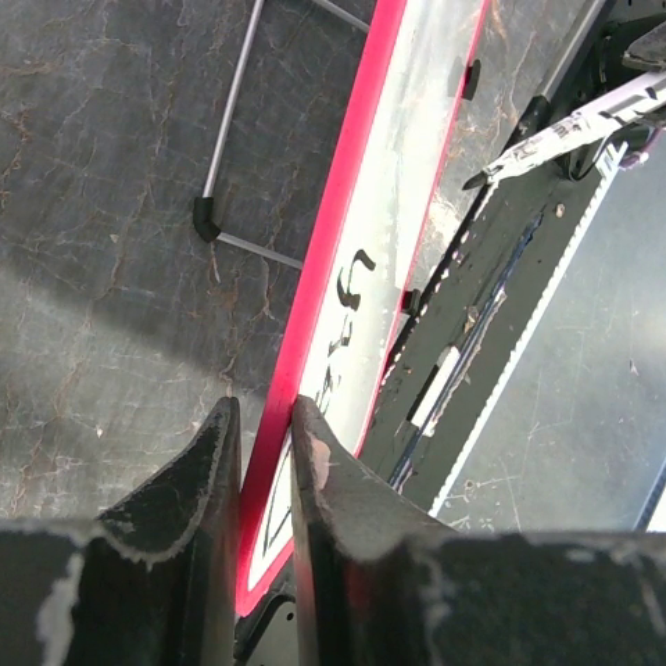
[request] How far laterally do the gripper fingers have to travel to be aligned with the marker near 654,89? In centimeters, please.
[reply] 10.5 cm to the right.
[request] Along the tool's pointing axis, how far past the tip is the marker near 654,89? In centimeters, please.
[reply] 7.1 cm.
